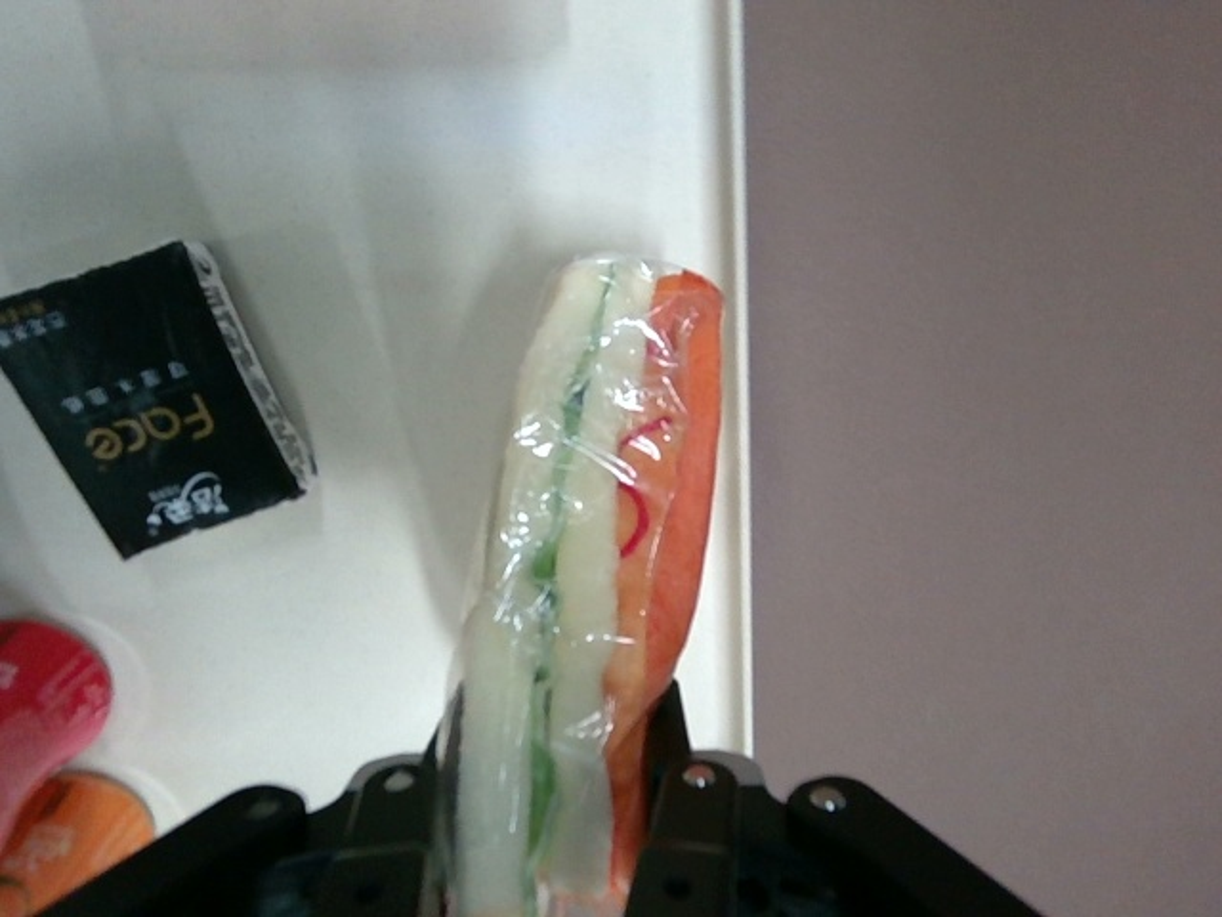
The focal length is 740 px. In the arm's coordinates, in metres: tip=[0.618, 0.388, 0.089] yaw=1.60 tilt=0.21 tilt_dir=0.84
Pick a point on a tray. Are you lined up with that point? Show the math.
Tray: pixel (388, 167)
Where the gripper would land: (573, 712)
Gap right in the picture ≈ -0.040 m
Gap up in the picture ≈ 0.118 m
Picture right, in the arm's axes = (cos(yaw), sin(yaw)) = (cos(1.60), sin(1.60)) = (-0.029, 1.000)
Picture up, in the arm's axes = (-sin(yaw), cos(yaw)) = (-1.000, -0.029)
Move = gap right * picture right + gap up * picture up = -0.040 * (-0.029, 1.000) + 0.118 * (-1.000, -0.029) = (-0.117, -0.043) m
Goal = tip + move = (0.618, 0.388) + (-0.117, -0.043) = (0.501, 0.345) m
Length of the move = sqrt((-0.117)^2 + (-0.043)^2) = 0.125 m
Lined up (within 0.02 m)? 0.125 >= 0.02, so no
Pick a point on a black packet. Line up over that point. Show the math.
Black packet: pixel (128, 358)
Where the gripper would land: (573, 712)
Gap right in the picture ≈ -0.104 m
Gap up in the picture ≈ 0.071 m
Picture right, in the arm's axes = (cos(yaw), sin(yaw)) = (cos(1.60), sin(1.60)) = (-0.029, 1.000)
Picture up, in the arm's axes = (-sin(yaw), cos(yaw)) = (-1.000, -0.029)
Move = gap right * picture right + gap up * picture up = -0.104 * (-0.029, 1.000) + 0.071 * (-1.000, -0.029) = (-0.068, -0.106) m
Goal = tip + move = (0.618, 0.388) + (-0.068, -0.106) = (0.550, 0.282) m
Length of the move = sqrt((-0.068)^2 + (-0.106)^2) = 0.126 m
Lined up to begin with (within 0.02 m)? 0.126 >= 0.02, so no
